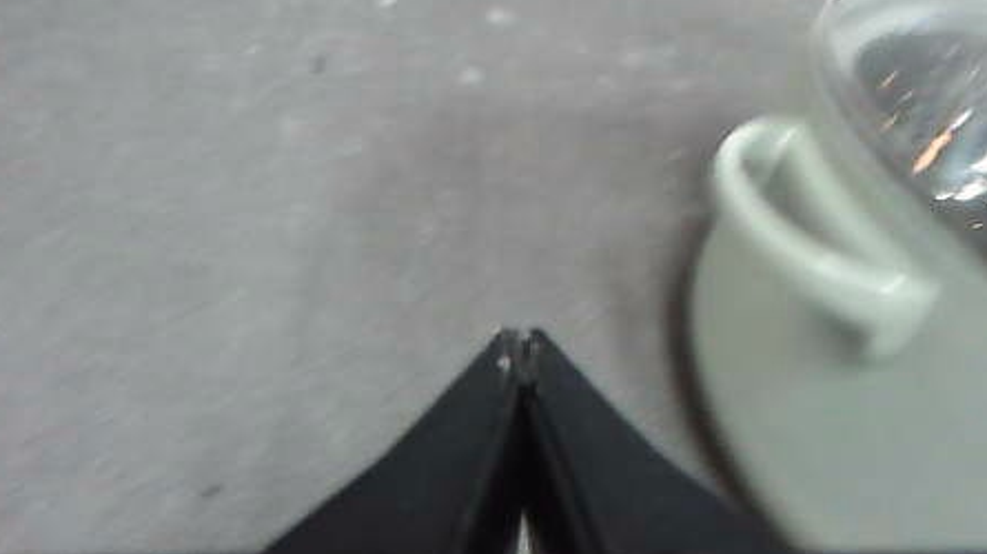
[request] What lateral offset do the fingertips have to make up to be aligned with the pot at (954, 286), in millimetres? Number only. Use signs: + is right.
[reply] +104
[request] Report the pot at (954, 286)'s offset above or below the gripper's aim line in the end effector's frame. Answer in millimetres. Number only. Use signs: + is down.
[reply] +43
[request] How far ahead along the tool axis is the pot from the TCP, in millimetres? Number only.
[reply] 113
